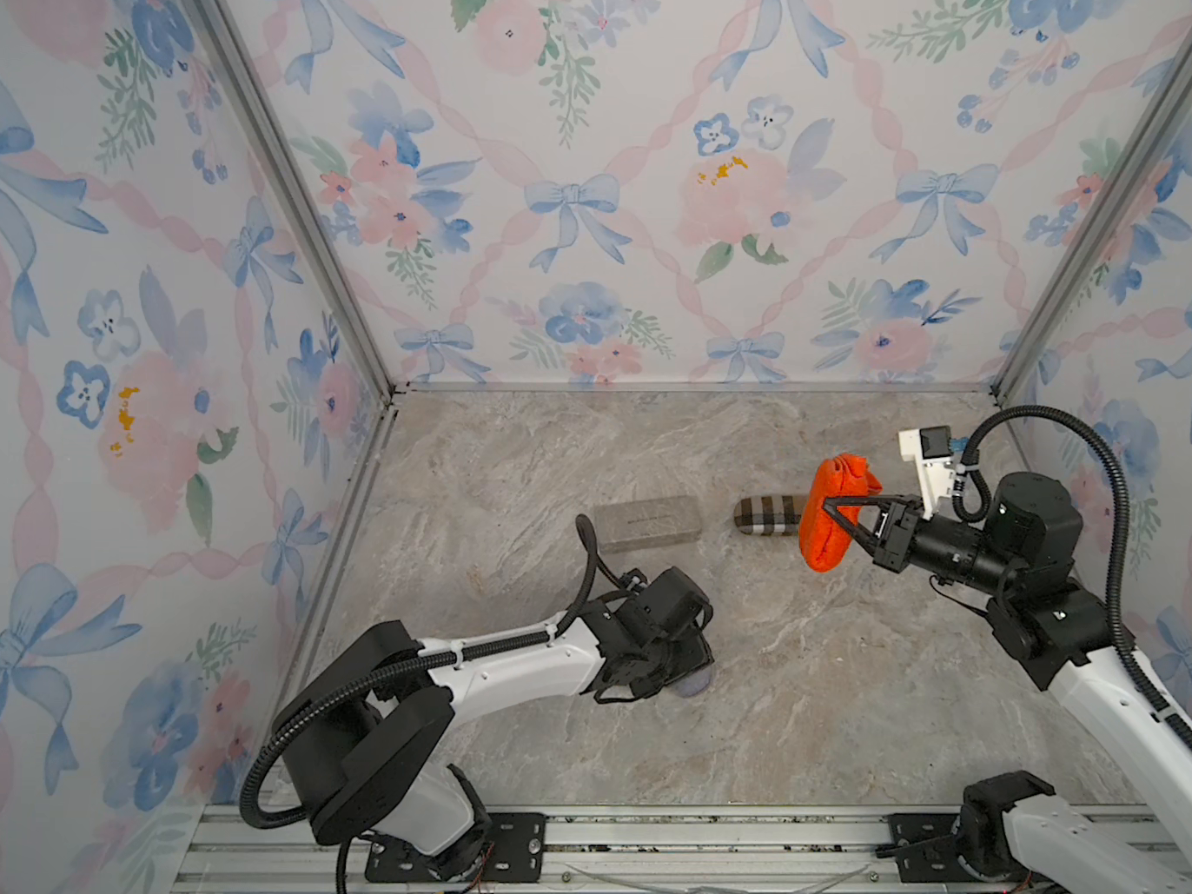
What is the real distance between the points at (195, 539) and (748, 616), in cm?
71.3
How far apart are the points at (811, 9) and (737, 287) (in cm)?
40.9
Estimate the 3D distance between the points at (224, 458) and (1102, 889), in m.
1.01
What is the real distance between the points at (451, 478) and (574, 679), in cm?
60.4
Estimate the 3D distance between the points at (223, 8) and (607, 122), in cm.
47.3
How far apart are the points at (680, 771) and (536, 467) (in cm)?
53.8
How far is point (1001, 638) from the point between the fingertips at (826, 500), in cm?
21.3
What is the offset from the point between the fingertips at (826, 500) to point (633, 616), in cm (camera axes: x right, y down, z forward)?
-21.0, 12.0, -2.3
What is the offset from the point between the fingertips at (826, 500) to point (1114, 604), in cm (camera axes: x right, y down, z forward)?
17.5, 6.7, -19.7
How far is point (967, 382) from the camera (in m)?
1.27
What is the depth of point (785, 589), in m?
0.98
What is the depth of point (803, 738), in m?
0.84
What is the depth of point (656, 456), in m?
1.14
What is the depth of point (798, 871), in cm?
74.7
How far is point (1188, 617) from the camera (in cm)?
83.8
